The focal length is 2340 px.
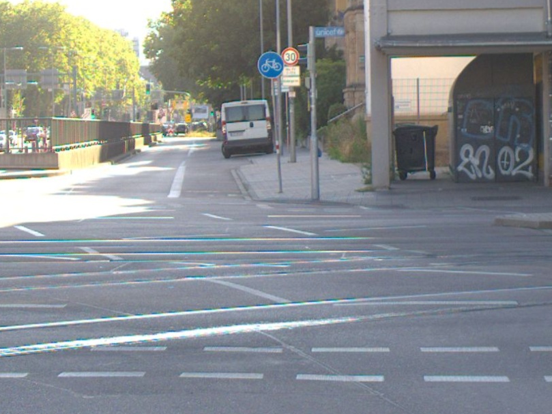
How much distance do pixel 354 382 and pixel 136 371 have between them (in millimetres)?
1403

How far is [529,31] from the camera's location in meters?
49.6

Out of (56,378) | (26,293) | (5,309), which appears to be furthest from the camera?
(26,293)

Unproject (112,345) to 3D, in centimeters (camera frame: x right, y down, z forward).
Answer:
(-109, 91, 1553)

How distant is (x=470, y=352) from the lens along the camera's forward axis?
14981mm

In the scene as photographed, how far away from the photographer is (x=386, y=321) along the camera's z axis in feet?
56.9

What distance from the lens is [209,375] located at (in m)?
13.8

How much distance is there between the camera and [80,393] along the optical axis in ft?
42.1

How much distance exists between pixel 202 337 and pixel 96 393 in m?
3.28

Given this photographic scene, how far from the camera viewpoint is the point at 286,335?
1606 centimetres

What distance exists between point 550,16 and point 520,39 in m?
2.05

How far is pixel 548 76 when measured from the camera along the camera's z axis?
177 feet

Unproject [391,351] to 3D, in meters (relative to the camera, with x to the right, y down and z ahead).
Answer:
(0.74, 0.92, 15.10)

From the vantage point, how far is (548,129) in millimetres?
52818

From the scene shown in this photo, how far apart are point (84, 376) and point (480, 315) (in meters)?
4.87

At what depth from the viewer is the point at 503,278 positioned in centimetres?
2151

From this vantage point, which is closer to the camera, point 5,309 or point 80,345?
point 80,345

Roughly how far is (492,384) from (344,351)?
1825 millimetres

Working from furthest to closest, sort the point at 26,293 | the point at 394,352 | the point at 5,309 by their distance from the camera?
the point at 26,293 → the point at 5,309 → the point at 394,352

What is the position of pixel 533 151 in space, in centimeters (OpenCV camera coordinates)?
(579, -126, 5284)

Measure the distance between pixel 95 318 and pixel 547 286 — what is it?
4635 millimetres

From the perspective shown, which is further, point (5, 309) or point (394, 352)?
point (5, 309)

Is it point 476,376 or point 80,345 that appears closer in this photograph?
point 476,376
